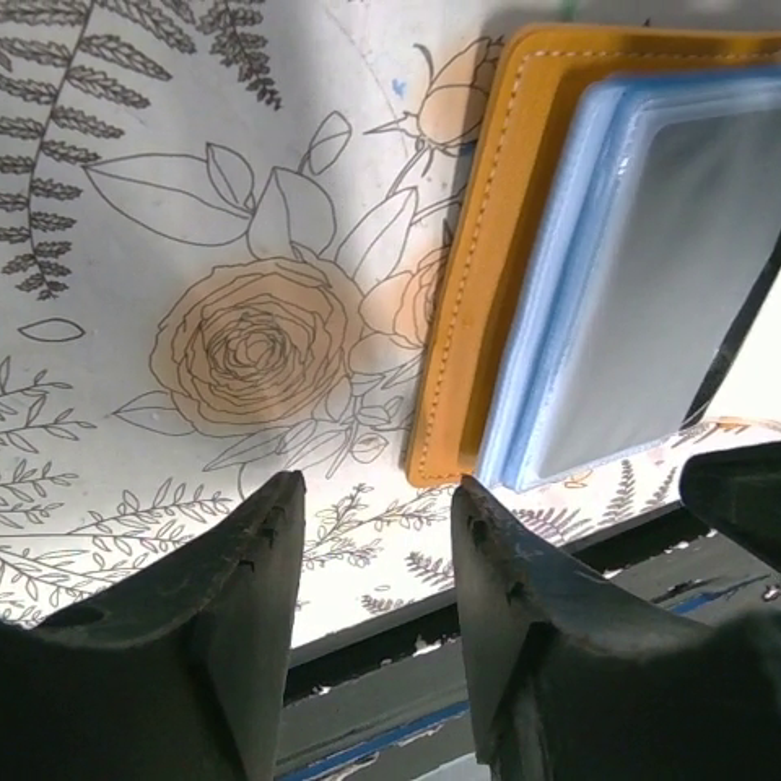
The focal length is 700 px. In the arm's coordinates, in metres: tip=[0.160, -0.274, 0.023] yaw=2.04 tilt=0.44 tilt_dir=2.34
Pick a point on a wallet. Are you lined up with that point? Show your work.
Wallet: pixel (560, 56)
Spot straight below the gripper: (349, 444)
Error right in the image ≈ 0.035 m
Error up in the image ≈ 0.081 m
Image right, in the arm's axes = (cos(yaw), sin(yaw)) = (cos(2.04), sin(2.04)) = (-0.452, 0.892)
Image up, in the arm's axes = (-sin(yaw), cos(yaw)) = (-0.892, -0.452)
Move = error right · image right + error up · image up = 0.035 · (-0.452, 0.892) + 0.081 · (-0.892, -0.452) = (-0.088, -0.005) m
Target = tip + move = (0.160, -0.274) + (-0.088, -0.005) = (0.072, -0.279) m
Distance to move = √((-0.088)² + (-0.005)²) = 0.088 m
Lined up (within 0.02 m)? 0.088 ≥ 0.02, so no
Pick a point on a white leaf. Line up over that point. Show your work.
White leaf: pixel (153, 186)
Spot straight below the gripper: (349, 444)
Error right in the image ≈ -0.030 m
Error up in the image ≈ 0.068 m
Image right, in the arm's axes = (cos(yaw), sin(yaw)) = (cos(2.04), sin(2.04)) = (-0.452, 0.892)
Image up, in the arm's axes = (-sin(yaw), cos(yaw)) = (-0.892, -0.452)
Move = error right · image right + error up · image up = -0.030 · (-0.452, 0.892) + 0.068 · (-0.892, -0.452) = (-0.047, -0.057) m
Target = tip + move = (0.160, -0.274) + (-0.047, -0.057) = (0.113, -0.331) m
Distance to move = √((-0.047)² + (-0.057)²) = 0.074 m
Already lined up (within 0.02 m)? 0.074 ≥ 0.02, so no
